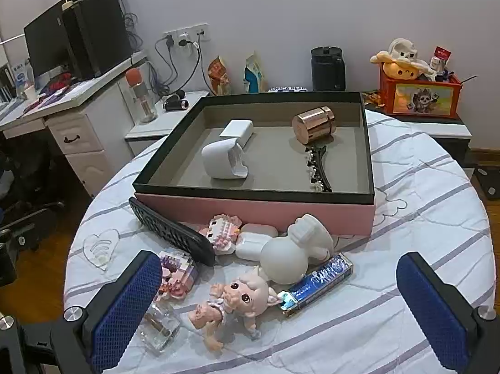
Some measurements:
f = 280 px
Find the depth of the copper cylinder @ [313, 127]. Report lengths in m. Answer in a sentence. The copper cylinder @ [313, 127] has a depth from the camera of 0.397 m.
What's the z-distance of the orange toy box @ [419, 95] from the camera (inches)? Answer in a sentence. From the viewpoint of this photo, the orange toy box @ [419, 95] is 38.2 in away.
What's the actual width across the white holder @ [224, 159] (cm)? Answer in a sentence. A grasp on the white holder @ [224, 159] requires a jaw opening of about 5.2 cm.
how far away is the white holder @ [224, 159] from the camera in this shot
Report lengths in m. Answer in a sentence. The white holder @ [224, 159] appears at a camera distance of 0.355 m.
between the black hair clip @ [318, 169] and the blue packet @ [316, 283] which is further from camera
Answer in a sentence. Between the blue packet @ [316, 283] and the black hair clip @ [318, 169], the one that lies farther from the camera is the black hair clip.
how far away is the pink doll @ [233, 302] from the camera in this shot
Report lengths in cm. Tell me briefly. The pink doll @ [233, 302] is at a depth of 21.3 cm.
